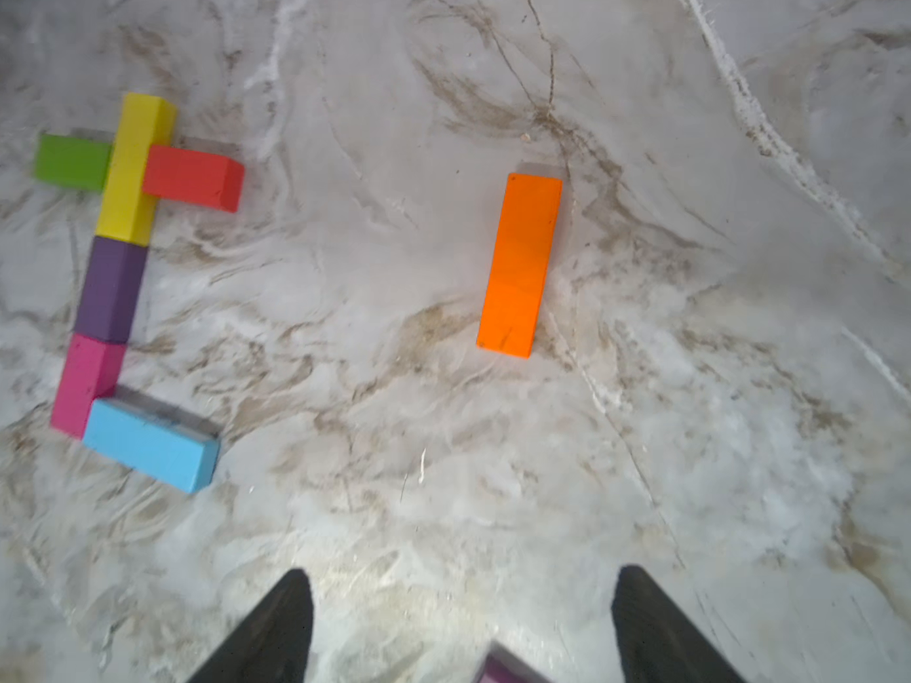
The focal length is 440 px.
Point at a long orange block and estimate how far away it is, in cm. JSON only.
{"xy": [533, 193], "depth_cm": 23.0}
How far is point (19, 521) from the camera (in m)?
0.30
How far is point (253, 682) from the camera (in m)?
0.07
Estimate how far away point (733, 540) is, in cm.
21.7
